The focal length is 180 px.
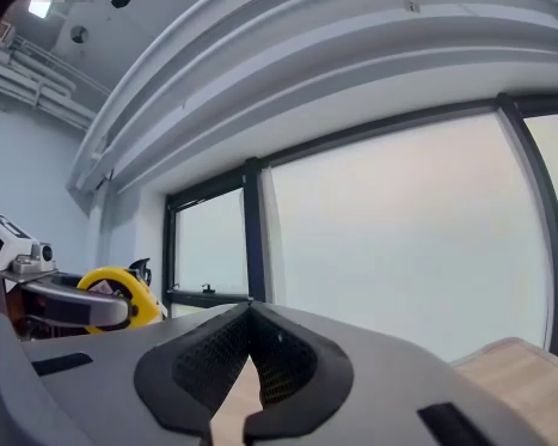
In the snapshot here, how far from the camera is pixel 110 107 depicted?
2.080 feet

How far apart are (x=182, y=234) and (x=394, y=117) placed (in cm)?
167.7

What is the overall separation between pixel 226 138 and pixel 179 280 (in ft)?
3.788

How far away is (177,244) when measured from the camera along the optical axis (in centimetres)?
136.7

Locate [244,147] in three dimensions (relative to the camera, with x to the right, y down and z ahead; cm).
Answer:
(-19.5, -44.3, 99.3)

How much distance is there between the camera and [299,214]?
1.038 m

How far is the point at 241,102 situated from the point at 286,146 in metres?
0.370

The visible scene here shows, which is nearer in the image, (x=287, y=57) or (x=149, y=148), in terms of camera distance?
(x=287, y=57)

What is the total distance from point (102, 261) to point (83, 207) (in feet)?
2.399

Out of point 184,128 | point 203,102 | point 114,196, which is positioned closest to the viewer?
point 203,102

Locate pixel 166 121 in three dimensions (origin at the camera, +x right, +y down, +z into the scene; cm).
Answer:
(-70.5, -66.0, 92.1)

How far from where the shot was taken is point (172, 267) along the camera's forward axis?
1.317m

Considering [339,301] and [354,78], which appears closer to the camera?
[354,78]

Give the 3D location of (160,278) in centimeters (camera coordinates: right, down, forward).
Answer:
(-96.5, 47.0, 126.8)

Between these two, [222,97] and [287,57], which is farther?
[222,97]

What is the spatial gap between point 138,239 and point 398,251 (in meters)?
1.684

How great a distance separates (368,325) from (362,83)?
1.106 metres

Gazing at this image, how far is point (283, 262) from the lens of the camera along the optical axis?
1025mm

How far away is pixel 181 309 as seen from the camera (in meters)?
1.216

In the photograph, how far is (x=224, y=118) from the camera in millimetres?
951

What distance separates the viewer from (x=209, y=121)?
3.237ft

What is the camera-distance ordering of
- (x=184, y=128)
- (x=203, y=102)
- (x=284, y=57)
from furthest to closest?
1. (x=184, y=128)
2. (x=203, y=102)
3. (x=284, y=57)

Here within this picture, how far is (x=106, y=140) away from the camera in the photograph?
3.904 feet
